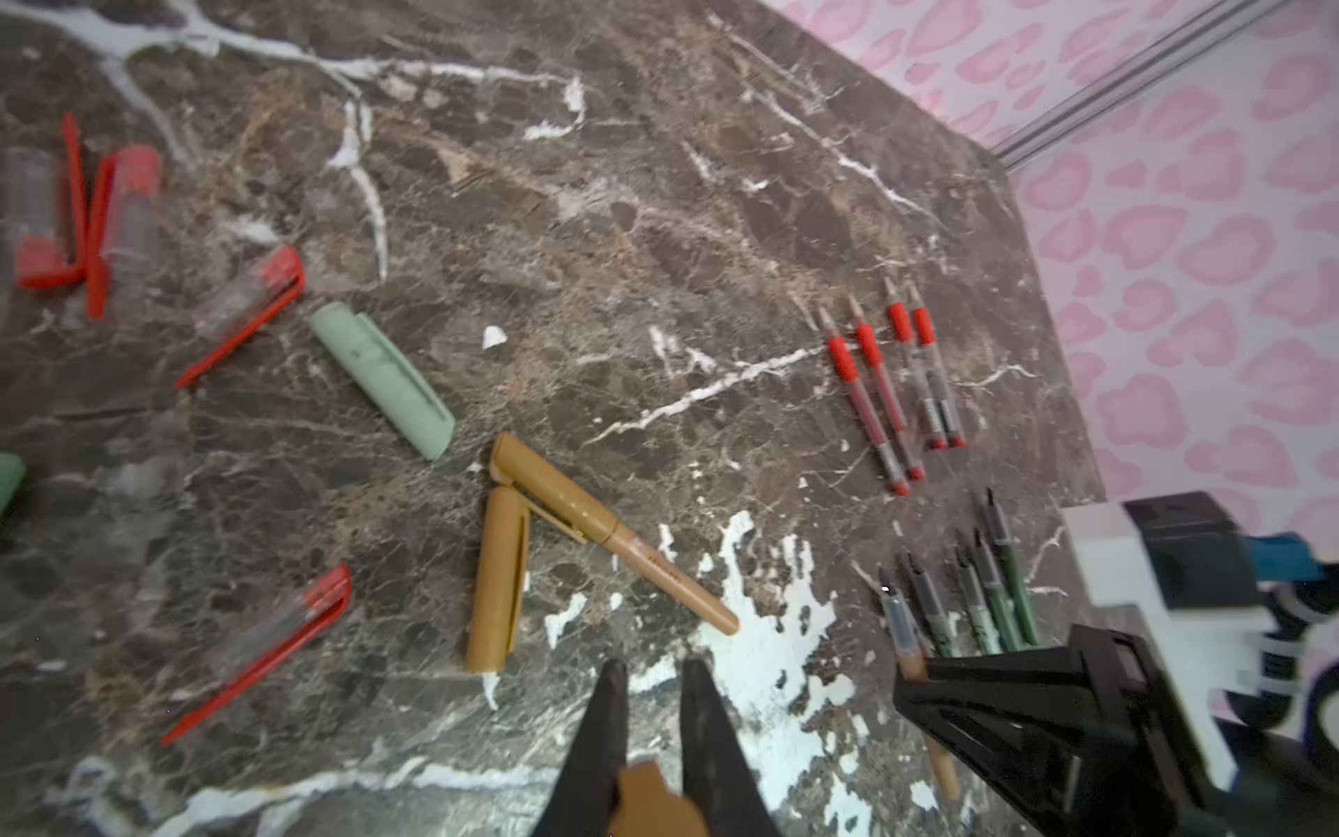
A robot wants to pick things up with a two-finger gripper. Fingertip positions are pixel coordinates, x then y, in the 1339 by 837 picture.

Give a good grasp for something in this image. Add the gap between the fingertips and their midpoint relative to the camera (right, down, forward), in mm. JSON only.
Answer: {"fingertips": [[619, 605], [623, 490]], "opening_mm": 46, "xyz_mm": [-14, 52, 203]}

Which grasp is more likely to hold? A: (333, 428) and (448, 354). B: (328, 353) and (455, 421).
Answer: A

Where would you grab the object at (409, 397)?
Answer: [[337, 419], [438, 352]]

